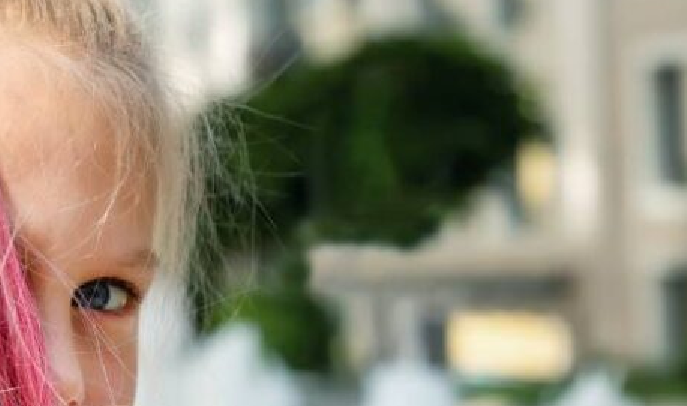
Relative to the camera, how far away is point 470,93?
17.2 meters

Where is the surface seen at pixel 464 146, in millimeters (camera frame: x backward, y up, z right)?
(-16928, 498, 1056)

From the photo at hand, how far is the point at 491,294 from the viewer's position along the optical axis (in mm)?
18587

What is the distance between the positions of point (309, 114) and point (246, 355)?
26.2ft

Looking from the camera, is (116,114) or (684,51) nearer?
(116,114)

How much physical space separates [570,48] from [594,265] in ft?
7.40

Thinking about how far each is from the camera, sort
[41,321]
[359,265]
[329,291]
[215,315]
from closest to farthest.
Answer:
[41,321], [215,315], [329,291], [359,265]

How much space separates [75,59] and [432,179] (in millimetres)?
15543

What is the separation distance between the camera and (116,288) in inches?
28.1

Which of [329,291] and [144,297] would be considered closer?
[144,297]

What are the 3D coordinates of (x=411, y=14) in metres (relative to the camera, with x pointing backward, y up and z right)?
(-21.40, 2.09, 0.75)

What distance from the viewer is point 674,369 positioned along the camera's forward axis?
51.5 feet

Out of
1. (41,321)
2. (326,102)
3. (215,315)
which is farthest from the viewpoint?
(326,102)

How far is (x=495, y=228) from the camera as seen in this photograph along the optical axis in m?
19.2

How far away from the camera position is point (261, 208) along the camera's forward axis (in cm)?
94

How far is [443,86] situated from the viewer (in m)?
17.1

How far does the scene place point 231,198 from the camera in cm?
99

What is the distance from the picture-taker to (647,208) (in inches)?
723

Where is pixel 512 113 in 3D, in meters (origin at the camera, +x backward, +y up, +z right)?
(-17.69, 0.82, 1.54)

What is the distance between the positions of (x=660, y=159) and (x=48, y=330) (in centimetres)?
1817

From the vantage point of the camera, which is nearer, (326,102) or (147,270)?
(147,270)

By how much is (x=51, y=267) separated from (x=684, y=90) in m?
18.1
